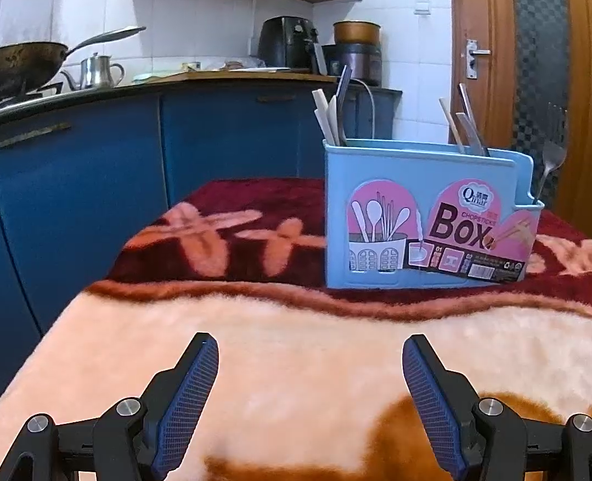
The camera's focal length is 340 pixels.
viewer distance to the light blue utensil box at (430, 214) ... 23 cm
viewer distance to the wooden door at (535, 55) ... 100 cm
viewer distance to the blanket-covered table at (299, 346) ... 20 cm
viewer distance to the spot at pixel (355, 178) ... 23 cm
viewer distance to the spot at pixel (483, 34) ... 108 cm
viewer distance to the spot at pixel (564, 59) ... 93 cm
